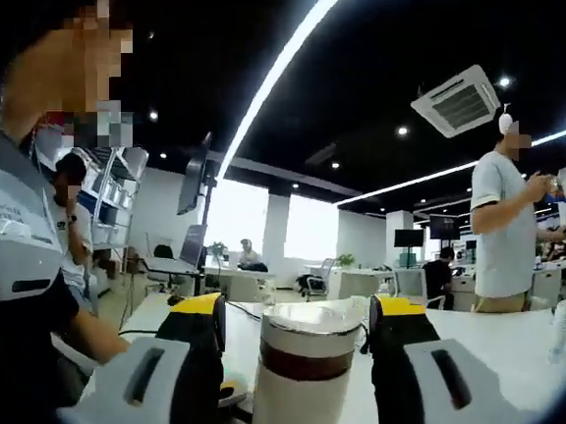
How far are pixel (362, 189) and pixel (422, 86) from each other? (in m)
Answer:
roughly 3.433 m
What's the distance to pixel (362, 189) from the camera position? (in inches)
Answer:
roughly 196.8 in
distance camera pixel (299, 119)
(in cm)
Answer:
roughly 288.0 cm
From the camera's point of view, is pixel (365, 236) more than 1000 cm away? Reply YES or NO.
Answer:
NO
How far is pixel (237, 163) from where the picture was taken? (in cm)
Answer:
roughly 410.6 cm
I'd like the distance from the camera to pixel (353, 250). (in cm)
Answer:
roughly 532.2 cm
